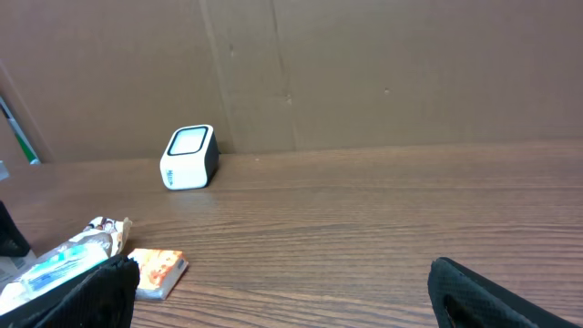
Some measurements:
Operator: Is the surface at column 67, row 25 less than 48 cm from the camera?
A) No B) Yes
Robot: A) No
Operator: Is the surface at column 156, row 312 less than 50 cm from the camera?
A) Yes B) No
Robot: A) Yes
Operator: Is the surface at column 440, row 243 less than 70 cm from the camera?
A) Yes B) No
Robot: A) Yes
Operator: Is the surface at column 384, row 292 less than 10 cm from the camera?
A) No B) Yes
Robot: A) No
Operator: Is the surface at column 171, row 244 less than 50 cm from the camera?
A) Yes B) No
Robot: A) Yes
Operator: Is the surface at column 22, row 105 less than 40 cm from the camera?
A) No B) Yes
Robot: A) No
